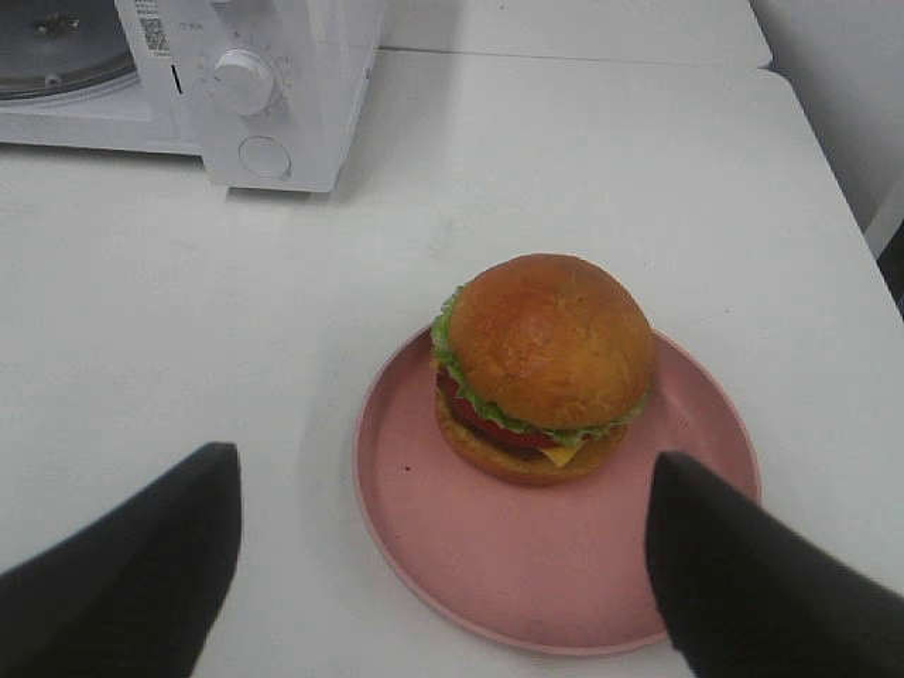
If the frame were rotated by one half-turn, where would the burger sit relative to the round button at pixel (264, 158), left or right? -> left
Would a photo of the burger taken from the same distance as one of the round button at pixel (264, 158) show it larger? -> yes
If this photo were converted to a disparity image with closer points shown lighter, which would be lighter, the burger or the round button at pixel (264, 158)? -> the burger
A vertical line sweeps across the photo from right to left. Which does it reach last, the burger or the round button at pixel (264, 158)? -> the round button
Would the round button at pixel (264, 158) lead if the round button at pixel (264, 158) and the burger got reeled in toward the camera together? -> no
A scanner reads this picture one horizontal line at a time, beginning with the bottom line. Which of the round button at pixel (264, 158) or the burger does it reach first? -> the burger
